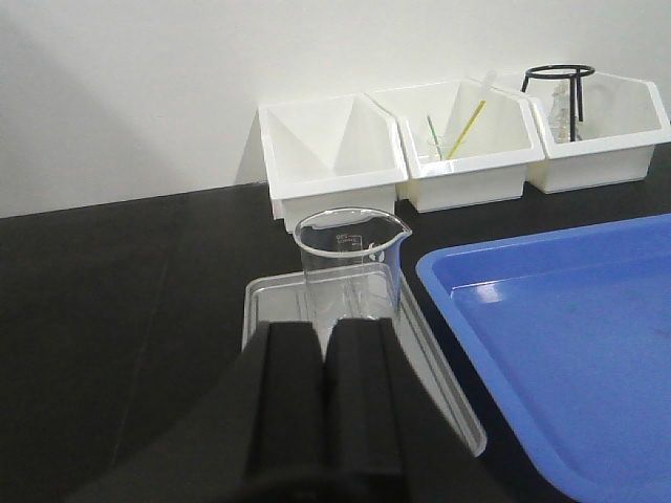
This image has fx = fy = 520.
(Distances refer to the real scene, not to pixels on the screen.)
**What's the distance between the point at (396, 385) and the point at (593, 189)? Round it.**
Around 0.64 m, point to point.

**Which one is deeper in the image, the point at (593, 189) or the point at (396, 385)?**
the point at (593, 189)

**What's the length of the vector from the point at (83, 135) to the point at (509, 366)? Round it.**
I'd say 0.64 m.

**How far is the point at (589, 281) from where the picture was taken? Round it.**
0.45 m from the camera.

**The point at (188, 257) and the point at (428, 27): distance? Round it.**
It's about 0.47 m.

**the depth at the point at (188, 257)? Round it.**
It's 0.59 m away.

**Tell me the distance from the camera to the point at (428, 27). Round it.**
0.74 m or so.

